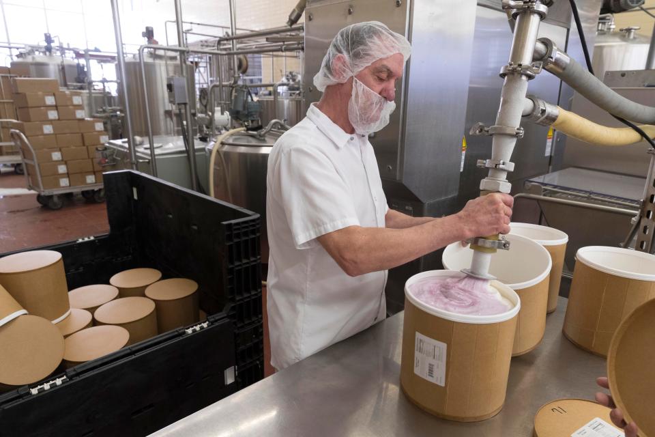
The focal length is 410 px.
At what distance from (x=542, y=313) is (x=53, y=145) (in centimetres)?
525

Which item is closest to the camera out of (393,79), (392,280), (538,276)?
(538,276)

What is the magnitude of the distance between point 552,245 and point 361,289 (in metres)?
0.48

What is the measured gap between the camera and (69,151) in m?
4.69

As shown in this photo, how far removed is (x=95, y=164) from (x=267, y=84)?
2307 millimetres

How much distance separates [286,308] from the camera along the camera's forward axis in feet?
3.52

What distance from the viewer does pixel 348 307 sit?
110 centimetres

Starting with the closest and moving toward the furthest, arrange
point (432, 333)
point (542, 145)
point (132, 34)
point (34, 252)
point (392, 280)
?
point (432, 333) < point (34, 252) < point (392, 280) < point (542, 145) < point (132, 34)

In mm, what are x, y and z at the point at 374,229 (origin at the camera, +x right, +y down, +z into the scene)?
(100, 24, 856)

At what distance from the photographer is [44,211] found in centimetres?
471

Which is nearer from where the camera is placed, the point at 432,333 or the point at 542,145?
the point at 432,333

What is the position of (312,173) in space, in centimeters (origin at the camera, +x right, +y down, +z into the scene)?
(-3, -10, 89)

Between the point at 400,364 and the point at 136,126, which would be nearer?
the point at 400,364

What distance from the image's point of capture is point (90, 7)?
8.73 metres

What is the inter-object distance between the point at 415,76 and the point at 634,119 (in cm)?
76

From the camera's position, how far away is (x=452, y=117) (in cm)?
177

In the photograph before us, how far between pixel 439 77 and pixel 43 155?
181 inches

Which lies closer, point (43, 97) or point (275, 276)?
point (275, 276)

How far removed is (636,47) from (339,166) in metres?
3.31

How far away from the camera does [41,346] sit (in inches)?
42.3

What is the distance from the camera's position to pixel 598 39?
3225 millimetres

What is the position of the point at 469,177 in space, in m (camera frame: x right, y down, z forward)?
(0.70, -0.20, 2.03)

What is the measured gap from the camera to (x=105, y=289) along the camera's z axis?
5.27 feet
